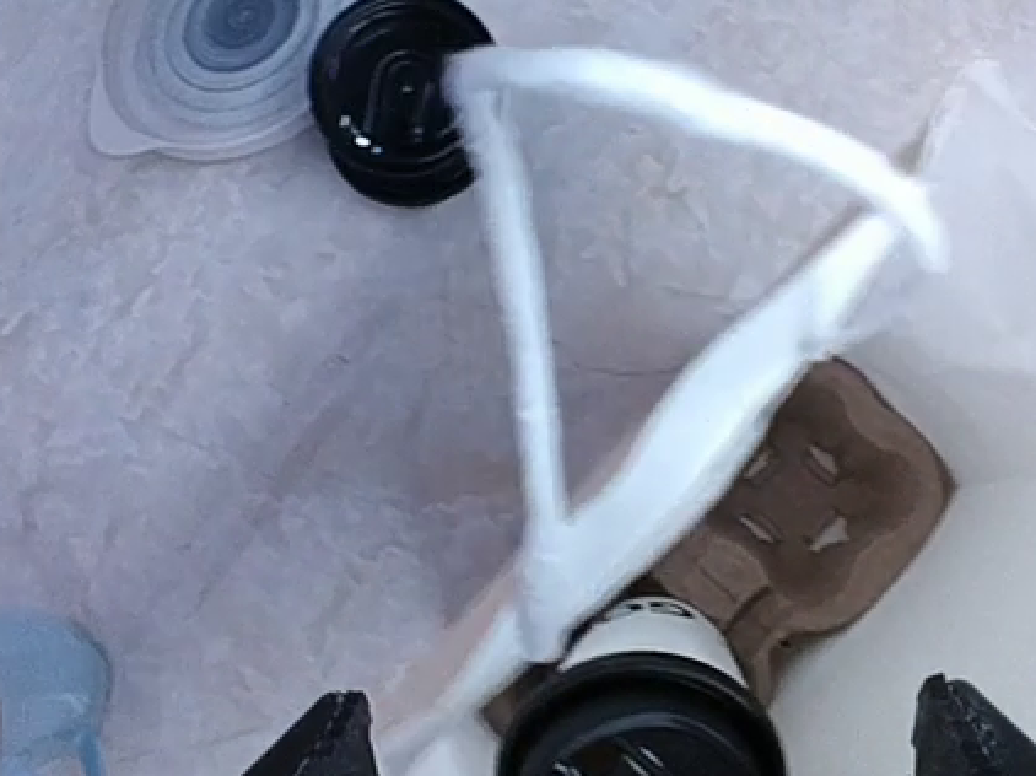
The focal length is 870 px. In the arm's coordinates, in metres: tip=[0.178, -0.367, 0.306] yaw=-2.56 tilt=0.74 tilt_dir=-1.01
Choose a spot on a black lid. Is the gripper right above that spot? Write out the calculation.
Black lid: pixel (381, 114)
Where the gripper would land: (631, 602)
Offset right in the image: about -0.112 m
Offset up in the image: about 0.219 m
Image right, in the arm's axes = (cos(yaw), sin(yaw)) = (cos(-2.56), sin(-2.56)) = (-0.836, -0.549)
Image up, in the arm's axes = (-sin(yaw), cos(yaw)) = (0.549, -0.836)
Move = offset right * image right + offset up * image up = -0.112 * (-0.836, -0.549) + 0.219 * (0.549, -0.836) = (0.214, -0.122) m
Goal = tip + move = (0.178, -0.367) + (0.214, -0.122) = (0.392, -0.489) m
Distance to move = sqrt(0.214^2 + (-0.122)^2) = 0.246 m
Lined up (within 0.02 m)? 0.246 >= 0.02, so no
